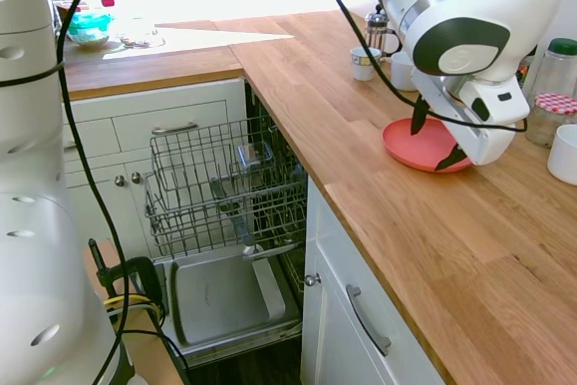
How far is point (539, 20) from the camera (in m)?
0.432
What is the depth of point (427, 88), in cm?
63.3
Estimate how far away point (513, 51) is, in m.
0.463
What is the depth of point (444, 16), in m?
0.421
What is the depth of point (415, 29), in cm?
44.6
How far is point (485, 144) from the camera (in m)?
0.532
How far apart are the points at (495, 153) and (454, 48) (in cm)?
19.7
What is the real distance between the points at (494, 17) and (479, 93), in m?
0.114
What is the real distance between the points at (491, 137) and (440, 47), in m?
0.168
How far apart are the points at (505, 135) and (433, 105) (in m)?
0.129
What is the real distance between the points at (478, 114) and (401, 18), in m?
0.171
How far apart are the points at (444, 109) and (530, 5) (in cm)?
20.8
